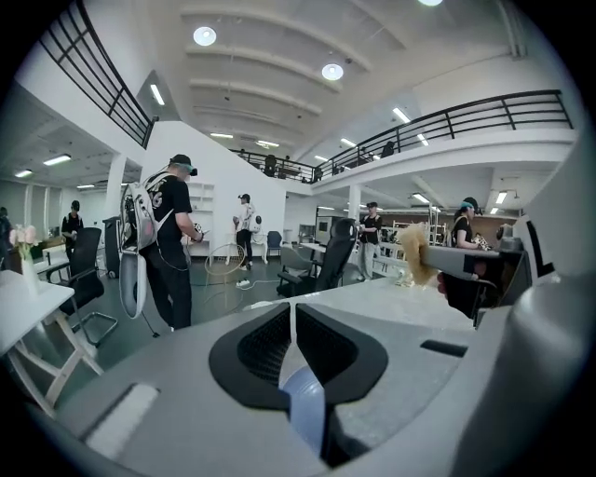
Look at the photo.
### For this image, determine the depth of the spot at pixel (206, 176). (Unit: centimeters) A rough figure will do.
about 283 centimeters

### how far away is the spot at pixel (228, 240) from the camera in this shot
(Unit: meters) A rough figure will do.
about 3.23 meters

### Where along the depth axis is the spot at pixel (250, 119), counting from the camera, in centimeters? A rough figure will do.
about 486 centimeters

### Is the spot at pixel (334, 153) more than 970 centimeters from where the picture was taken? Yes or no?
no

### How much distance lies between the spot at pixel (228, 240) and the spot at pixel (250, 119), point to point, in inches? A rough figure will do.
about 211 inches

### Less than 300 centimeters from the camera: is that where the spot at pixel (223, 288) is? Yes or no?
yes

